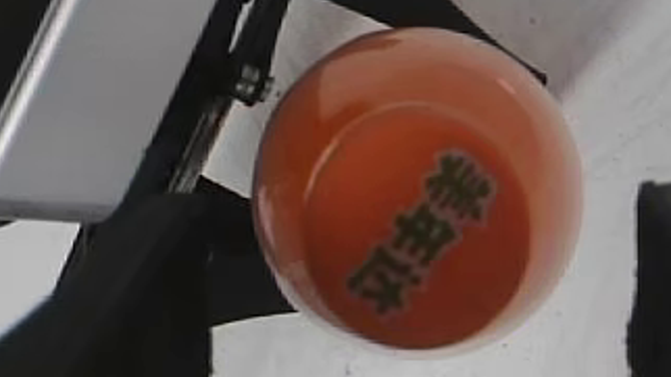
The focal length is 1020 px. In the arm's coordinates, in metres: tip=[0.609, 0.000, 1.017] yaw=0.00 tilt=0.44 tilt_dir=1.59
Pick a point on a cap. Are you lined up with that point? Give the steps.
Cap: at (419, 219)
Spot straight below the gripper: (422, 241)
Error right in the image ≈ -0.001 m
Error up in the image ≈ 0.003 m
Image right, in the arm's axes = (cos(yaw), sin(yaw)) = (cos(0.00), sin(0.00)) = (1.000, 0.000)
Image up, in the arm's axes = (-sin(yaw), cos(yaw)) = (0.000, 1.000)
Move = error right × image right + error up × image up = -0.001 × (1.000, 0.000) + 0.003 × (0.000, 1.000) = (-0.001, 0.003) m
Target = tip + move = (0.609, 0.000) + (-0.001, 0.003) = (0.608, 0.003) m
Distance to move = √((-0.001)² + 0.003²) = 0.003 m
Lined up (within 0.02 m)? 0.003 < 0.02, so yes
